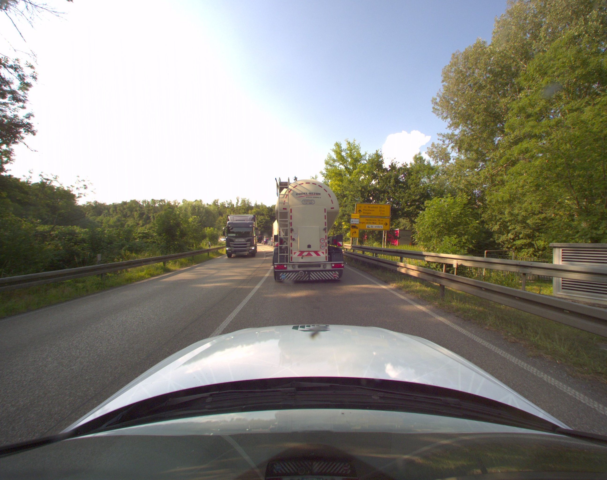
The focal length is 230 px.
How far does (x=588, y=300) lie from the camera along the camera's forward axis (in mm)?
6186

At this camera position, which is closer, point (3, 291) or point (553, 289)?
point (3, 291)

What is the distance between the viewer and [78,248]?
60.1ft

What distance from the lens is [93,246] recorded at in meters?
16.8

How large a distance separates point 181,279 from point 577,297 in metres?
12.9

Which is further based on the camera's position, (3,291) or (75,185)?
(75,185)

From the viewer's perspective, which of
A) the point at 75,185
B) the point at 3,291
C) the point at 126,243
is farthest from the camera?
the point at 75,185

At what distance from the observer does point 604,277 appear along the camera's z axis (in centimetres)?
488

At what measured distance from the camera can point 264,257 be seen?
1903 cm

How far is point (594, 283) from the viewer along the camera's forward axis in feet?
20.0

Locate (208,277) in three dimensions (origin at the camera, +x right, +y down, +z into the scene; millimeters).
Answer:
(-4055, 1579, 9301)

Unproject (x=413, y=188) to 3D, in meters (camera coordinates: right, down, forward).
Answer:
(10.88, -5.14, 23.44)

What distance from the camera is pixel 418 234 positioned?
15583 mm

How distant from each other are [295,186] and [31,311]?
7.53m

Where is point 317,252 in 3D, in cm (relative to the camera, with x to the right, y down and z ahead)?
(34, 48, 790)

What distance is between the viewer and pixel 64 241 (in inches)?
612

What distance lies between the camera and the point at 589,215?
27.4 feet

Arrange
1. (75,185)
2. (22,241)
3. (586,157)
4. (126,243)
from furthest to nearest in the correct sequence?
1. (75,185)
2. (126,243)
3. (22,241)
4. (586,157)

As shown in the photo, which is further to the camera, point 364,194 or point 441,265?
point 364,194

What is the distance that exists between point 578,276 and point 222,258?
19365 millimetres

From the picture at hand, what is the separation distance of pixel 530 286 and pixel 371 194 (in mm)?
18735

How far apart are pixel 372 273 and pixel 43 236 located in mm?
26888

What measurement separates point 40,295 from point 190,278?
12.9 ft
